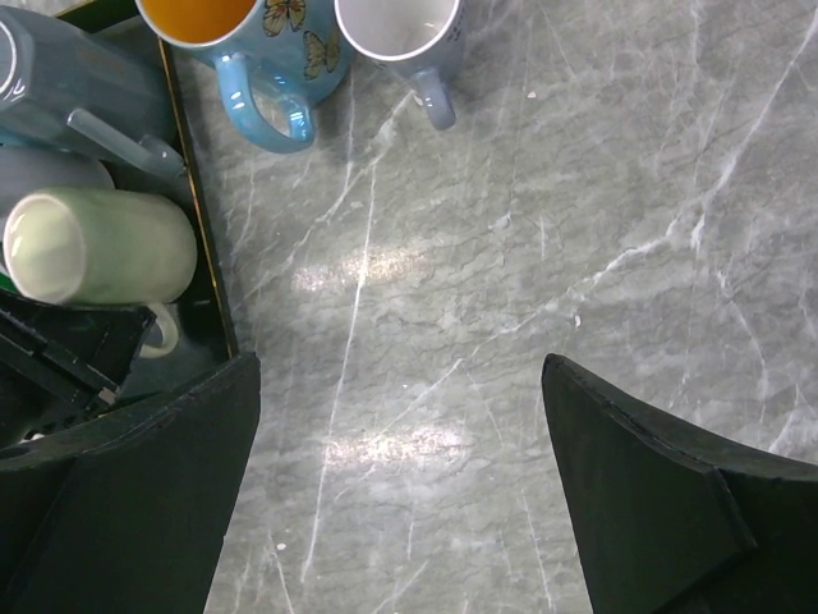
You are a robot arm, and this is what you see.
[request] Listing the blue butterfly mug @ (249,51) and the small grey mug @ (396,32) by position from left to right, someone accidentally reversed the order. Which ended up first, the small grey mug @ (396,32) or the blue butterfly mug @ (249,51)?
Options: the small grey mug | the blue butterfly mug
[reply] the small grey mug
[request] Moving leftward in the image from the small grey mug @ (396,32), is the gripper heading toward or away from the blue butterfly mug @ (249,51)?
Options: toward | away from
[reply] toward
